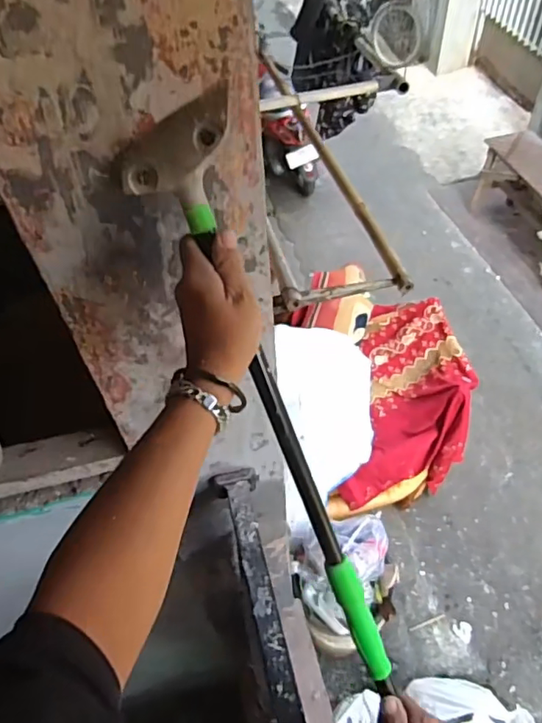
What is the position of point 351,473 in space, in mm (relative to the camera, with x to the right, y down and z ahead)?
(299, 416, 2003)

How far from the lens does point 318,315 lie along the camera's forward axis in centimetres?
223.2

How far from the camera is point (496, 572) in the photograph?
2594 millimetres

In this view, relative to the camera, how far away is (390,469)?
90.85 inches

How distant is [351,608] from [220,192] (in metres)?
0.424

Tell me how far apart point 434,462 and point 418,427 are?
0.757ft

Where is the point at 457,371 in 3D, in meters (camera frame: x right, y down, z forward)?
(0.769, 0.043, 2.223)

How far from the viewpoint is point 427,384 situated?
2186mm

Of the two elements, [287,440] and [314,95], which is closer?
[287,440]

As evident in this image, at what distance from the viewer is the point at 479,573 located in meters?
2.592

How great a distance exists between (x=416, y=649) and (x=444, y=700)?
0.644 metres

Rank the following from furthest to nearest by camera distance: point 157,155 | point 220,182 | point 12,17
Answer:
point 220,182 > point 157,155 > point 12,17

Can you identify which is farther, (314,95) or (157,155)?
(314,95)

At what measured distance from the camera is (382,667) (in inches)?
22.37

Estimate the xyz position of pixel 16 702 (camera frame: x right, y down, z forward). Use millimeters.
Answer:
(-128, 171, 269)

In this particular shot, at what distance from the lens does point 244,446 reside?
0.813m

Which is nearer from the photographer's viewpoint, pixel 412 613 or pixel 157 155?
pixel 157 155

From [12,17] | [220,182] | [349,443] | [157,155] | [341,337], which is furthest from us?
[341,337]

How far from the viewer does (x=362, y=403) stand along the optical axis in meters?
2.127

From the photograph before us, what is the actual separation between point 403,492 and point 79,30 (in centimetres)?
240.9

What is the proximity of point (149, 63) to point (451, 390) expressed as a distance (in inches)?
73.33

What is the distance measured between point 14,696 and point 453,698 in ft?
6.299

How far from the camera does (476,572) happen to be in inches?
101.90
